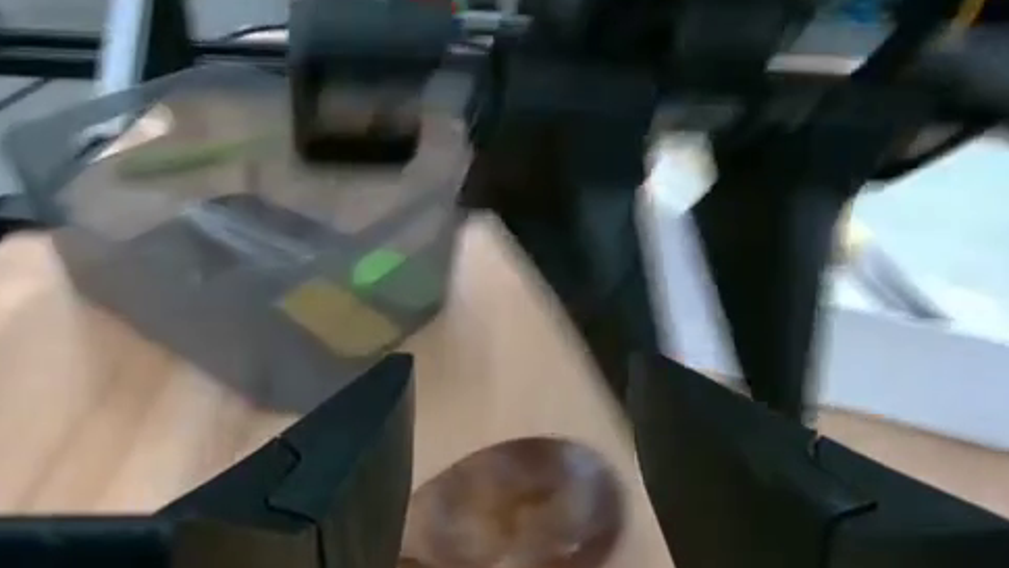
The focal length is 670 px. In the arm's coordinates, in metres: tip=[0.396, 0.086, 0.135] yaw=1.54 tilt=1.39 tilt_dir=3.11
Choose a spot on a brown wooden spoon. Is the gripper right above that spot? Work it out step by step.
Brown wooden spoon: pixel (514, 521)
Going straight down, the gripper lands: below the picture
Gap right in the picture ≈ 0.008 m
Gap up in the picture ≈ 0.055 m
Picture right, in the arm's axes = (cos(yaw), sin(yaw)) = (cos(1.54), sin(1.54)) = (0.031, 1.000)
Picture up, in the arm's axes = (-sin(yaw), cos(yaw)) = (-1.000, 0.031)
Move = gap right × picture right + gap up × picture up = 0.008 × (0.031, 1.000) + 0.055 × (-1.000, 0.031) = (-0.055, 0.010) m
Goal = tip + move = (0.396, 0.086) + (-0.055, 0.010) = (0.341, 0.096) m
Length of the move = √((-0.055)² + 0.010²) = 0.056 m
Lined up (within 0.02 m)? 0.056 ≥ 0.02, so no
